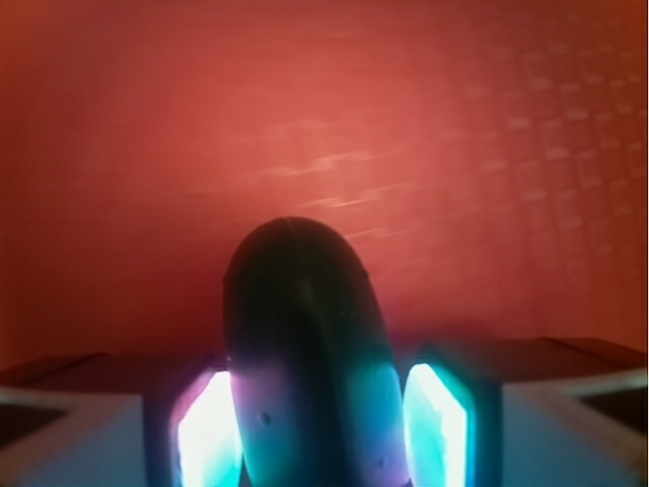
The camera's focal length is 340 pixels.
The camera's distance to pixel (256, 45) comes out to 9 centimeters.
The z-distance from the camera to pixel (373, 196) is 9 centimeters.
Pixel (80, 217) appears at a camera distance of 9 centimeters.
Along the camera's viewing axis, pixel (415, 81) is 9 centimeters out.
Pixel (520, 83) is at a depth of 10 centimeters.
The distance from the camera to pixel (560, 95) is 10 centimeters.
From the viewpoint of this photo, pixel (138, 227) is 9 centimeters away.
